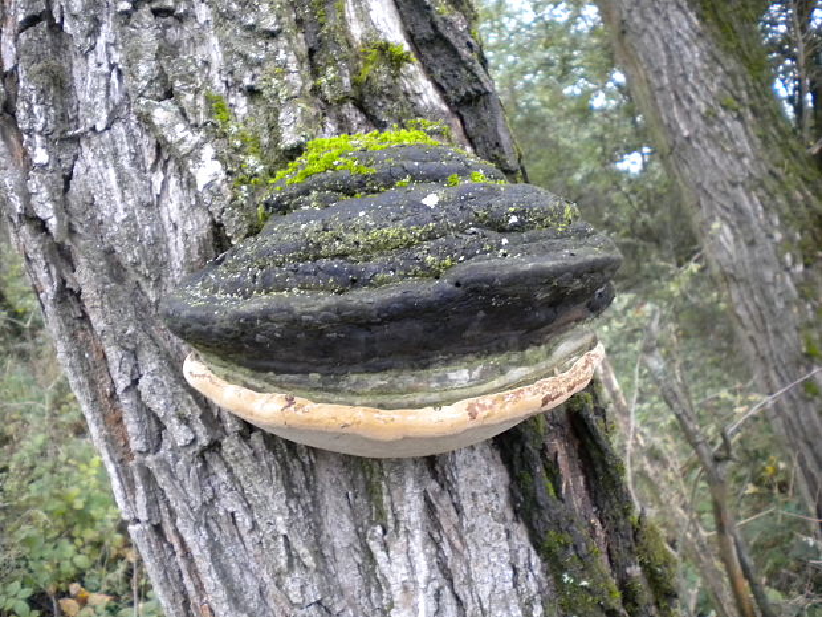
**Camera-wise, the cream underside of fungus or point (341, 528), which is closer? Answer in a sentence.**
Of the two, the cream underside of fungus and point (341, 528), the one nearest the camera is the cream underside of fungus.

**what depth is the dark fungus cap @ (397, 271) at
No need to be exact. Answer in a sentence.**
The image puts the dark fungus cap @ (397, 271) at a depth of 0.52 metres.

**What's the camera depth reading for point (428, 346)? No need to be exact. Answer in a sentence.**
Point (428, 346) is at a depth of 0.52 metres.

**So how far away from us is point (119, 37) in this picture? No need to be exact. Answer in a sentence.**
The camera sees point (119, 37) at a depth of 0.67 metres.

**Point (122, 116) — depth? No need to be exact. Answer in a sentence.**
The camera is separated from point (122, 116) by 0.67 metres.

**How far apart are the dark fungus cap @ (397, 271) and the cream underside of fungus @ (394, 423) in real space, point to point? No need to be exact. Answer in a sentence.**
The dark fungus cap @ (397, 271) and the cream underside of fungus @ (394, 423) sit about 0.08 metres from each other.

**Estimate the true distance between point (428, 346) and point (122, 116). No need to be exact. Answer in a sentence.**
Between point (428, 346) and point (122, 116), the distance is 0.31 metres.

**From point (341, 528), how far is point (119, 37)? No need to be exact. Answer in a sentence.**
The distance of point (341, 528) from point (119, 37) is about 0.39 metres.

